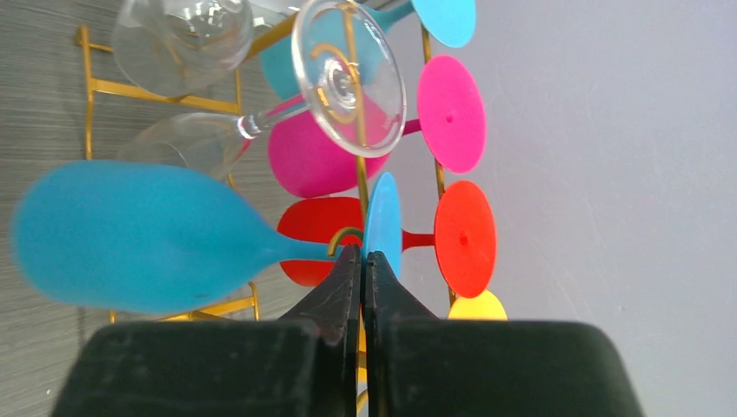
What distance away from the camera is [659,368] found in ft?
1.260

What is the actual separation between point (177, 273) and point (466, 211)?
170mm

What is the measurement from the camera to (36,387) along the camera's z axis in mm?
333

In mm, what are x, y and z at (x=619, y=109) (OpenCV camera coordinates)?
(255, -103, 382)

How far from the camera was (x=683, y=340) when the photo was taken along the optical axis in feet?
1.209

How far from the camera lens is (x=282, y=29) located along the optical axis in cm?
27.0

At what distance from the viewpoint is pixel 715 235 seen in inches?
13.60

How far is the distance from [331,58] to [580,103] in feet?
1.151

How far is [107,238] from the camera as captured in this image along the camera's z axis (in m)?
0.160

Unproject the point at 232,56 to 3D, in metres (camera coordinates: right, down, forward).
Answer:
(-0.086, -0.096, 0.233)

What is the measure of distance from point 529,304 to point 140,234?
0.436 metres

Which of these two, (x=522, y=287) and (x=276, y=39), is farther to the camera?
(x=522, y=287)

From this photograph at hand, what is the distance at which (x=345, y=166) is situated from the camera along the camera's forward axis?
0.296 m

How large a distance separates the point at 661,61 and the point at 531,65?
12.3cm

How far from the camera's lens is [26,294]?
33.2 centimetres

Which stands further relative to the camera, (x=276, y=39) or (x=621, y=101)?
(x=621, y=101)

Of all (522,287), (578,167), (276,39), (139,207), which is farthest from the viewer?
(522,287)
